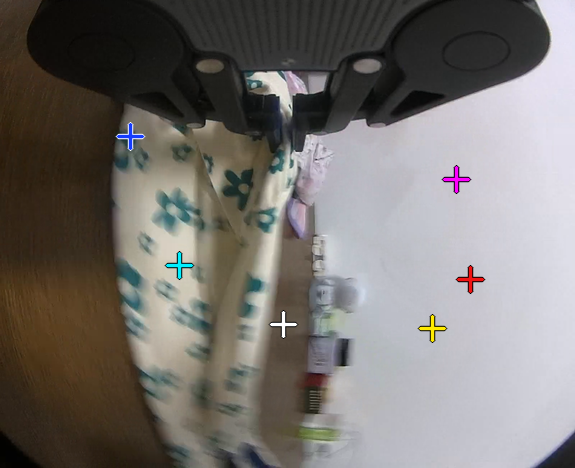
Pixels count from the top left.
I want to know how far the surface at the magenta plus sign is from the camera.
61.3 centimetres

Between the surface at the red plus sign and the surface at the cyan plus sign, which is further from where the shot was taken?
the surface at the red plus sign

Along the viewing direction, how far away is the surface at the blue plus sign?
12.6 centimetres

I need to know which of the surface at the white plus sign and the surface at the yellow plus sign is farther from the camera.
the surface at the yellow plus sign

